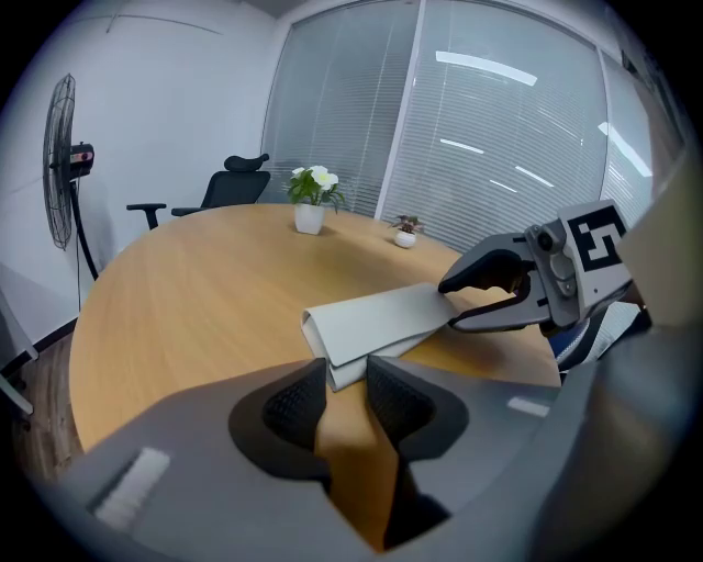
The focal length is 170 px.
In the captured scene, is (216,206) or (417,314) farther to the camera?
(216,206)

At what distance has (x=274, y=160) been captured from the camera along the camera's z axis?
3.449ft

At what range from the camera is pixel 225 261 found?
0.209 metres

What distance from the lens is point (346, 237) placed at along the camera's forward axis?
1.358 ft

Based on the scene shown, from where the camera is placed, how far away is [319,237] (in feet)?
1.209

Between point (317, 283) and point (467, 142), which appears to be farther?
point (467, 142)

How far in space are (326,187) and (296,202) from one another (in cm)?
7.1

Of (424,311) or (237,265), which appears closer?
(424,311)

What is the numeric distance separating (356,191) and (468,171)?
58.8 cm

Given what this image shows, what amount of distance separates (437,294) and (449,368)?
0.279ft

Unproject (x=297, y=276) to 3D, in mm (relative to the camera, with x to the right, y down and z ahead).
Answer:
(-66, -3, 214)

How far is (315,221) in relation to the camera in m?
0.358

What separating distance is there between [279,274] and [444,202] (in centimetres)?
82.5

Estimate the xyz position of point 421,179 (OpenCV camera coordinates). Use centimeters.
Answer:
(36.3, -48.5, 70.4)

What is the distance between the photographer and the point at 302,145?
2.986ft

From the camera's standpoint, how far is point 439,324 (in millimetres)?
151

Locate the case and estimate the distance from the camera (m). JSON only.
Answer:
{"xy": [378, 319], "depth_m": 0.133}

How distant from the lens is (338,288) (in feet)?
0.690

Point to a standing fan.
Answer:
(62, 165)
